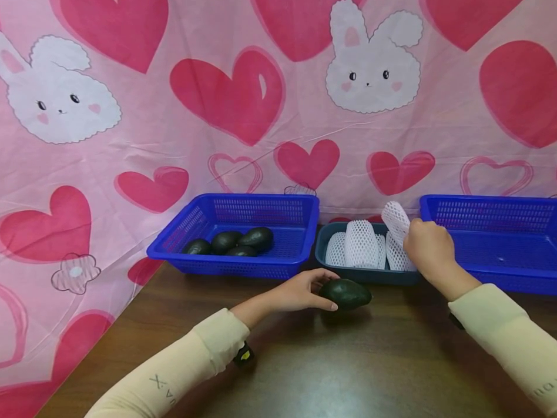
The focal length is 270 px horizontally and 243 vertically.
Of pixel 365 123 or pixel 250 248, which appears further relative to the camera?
pixel 250 248

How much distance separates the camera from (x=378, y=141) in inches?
22.68

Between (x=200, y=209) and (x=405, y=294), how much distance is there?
56.0 cm

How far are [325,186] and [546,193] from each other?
51.3cm

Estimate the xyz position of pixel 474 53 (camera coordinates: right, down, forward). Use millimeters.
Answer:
(352, -311, 450)

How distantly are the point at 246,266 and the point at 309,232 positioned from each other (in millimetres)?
156

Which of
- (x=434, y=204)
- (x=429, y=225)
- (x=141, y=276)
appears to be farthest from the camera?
(x=141, y=276)

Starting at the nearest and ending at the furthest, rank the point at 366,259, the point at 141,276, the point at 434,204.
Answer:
the point at 366,259, the point at 434,204, the point at 141,276

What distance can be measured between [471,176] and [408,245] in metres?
0.30

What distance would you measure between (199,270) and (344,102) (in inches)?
19.93

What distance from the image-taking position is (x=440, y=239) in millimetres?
411

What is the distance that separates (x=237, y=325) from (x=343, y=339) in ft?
0.67

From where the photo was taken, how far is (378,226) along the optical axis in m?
0.68

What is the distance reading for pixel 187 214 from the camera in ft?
2.36

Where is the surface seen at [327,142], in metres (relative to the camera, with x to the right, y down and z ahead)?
(0.111, -0.168, 0.611)

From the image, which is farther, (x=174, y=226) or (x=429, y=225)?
(x=174, y=226)

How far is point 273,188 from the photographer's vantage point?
74.0 centimetres

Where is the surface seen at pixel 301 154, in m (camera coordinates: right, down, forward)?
(0.056, -0.144, 0.643)

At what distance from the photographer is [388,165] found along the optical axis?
2.002 feet

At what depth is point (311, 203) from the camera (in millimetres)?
686

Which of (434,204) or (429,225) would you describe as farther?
(434,204)

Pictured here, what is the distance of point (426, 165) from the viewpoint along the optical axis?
59.5 cm

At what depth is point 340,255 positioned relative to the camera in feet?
1.94
